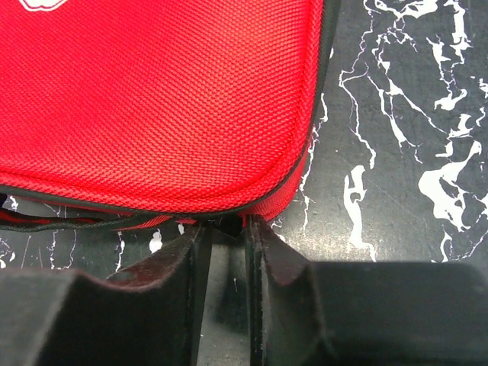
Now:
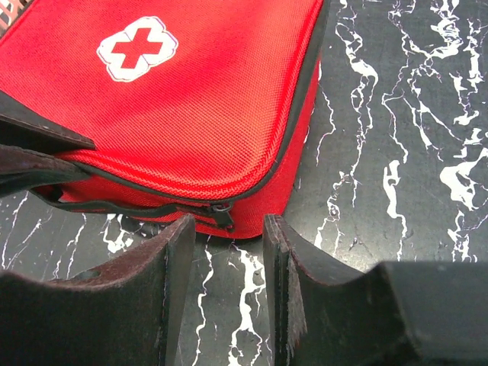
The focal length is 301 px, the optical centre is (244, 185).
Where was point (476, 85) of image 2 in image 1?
[462, 52]
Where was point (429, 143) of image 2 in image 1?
[403, 139]
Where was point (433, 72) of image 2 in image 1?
[405, 37]
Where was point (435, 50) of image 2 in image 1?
[408, 7]
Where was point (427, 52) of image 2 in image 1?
[397, 10]
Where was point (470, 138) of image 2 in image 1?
[456, 128]
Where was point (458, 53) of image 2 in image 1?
[437, 10]
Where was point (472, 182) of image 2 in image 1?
[461, 191]
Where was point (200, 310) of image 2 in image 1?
out of view
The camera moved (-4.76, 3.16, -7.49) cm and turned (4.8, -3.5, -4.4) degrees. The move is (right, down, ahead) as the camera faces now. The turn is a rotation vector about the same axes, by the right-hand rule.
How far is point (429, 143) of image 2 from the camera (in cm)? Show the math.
Match in image 1: (403, 139)
Lens distortion: small
Corrected for the turn = (403, 139) rotated by (-4.8, 3.5, 4.4) degrees = (428, 177)
Parallax in y = 177 - 143 = 34 px
Pixels from centre = 177 - 185 = -8 px
Depth = (focal length * move down - pixels from centre * move ahead) / parallax = (301 * 3.16 - (-8) * (-7.49)) / 34 = (951.16 - 59.92) / 34 = 891.24 / 34 = 26.2 cm
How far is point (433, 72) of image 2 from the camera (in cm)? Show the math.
Match in image 1: (405, 37)
Lens distortion: small
Corrected for the turn = (405, 37) rotated by (-4.8, 3.5, 4.4) degrees = (433, 76)
Parallax in y = 76 - 72 = 4 px, too small to triangulate
Estimated depth ≈ 28.8 cm
